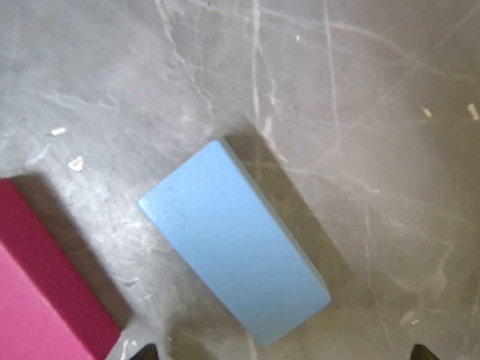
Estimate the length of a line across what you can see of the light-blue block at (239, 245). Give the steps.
Physical size ≈ 3.0 cm
Endpoints: (200, 277), (278, 215)
Size in the image = √((278 - 200)² + (277 - 215)²) = 100 px
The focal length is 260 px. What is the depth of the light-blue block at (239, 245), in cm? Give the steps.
Distance = focal length · physical size / size in the image = 260 · 3.0 / 100 = 7.8 cm
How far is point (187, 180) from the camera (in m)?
0.073
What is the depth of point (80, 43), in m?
0.076
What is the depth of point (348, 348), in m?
0.113
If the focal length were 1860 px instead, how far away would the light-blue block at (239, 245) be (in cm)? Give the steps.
Distance = focal length · physical size / size in the image = 1860 · 3.0 / 100 = 55.8 cm
